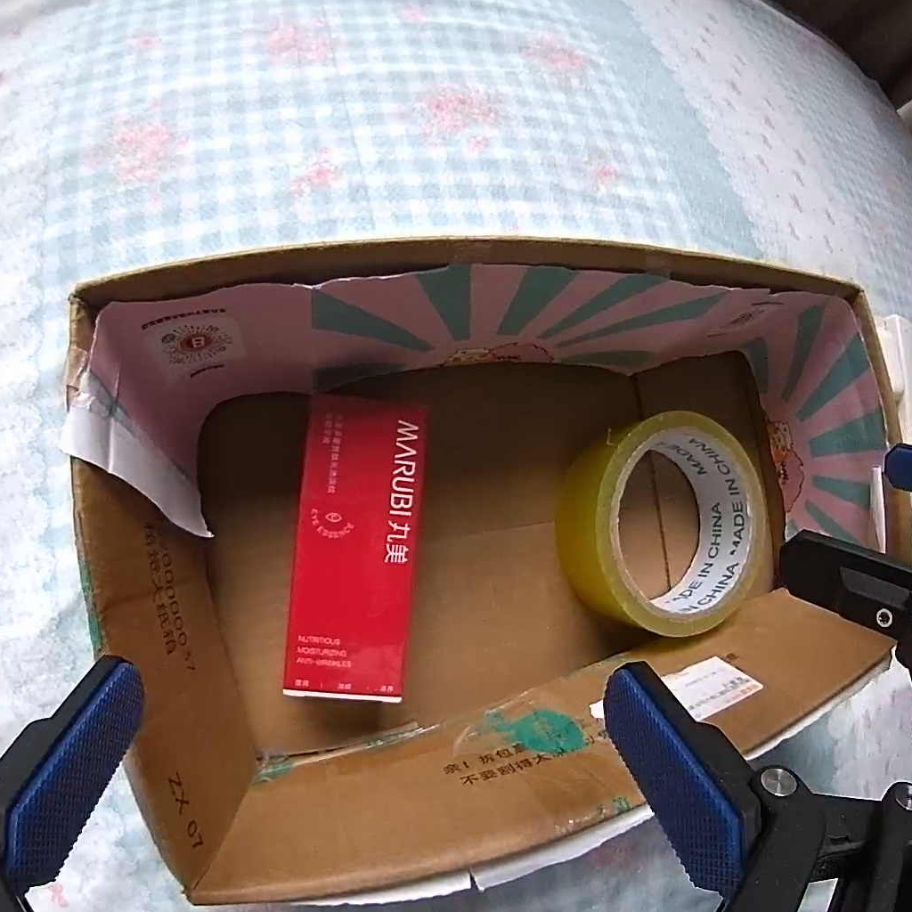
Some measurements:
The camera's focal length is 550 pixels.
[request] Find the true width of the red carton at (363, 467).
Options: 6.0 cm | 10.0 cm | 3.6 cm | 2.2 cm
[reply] 3.6 cm
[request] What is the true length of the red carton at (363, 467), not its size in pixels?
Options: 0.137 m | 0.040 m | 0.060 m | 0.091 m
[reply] 0.091 m
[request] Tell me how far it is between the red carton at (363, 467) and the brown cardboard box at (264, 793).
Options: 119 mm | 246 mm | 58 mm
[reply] 119 mm
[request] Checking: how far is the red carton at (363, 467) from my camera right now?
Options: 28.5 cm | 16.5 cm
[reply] 16.5 cm
